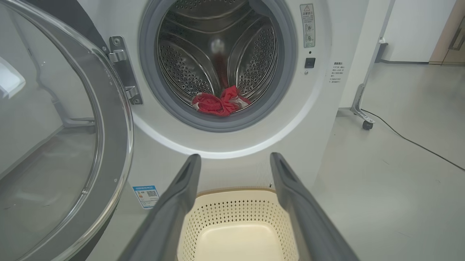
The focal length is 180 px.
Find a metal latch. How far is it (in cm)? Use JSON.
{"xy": [118, 56], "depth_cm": 30.7}
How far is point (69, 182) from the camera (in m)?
0.221
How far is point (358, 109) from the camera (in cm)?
105.5
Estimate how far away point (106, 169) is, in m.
0.256
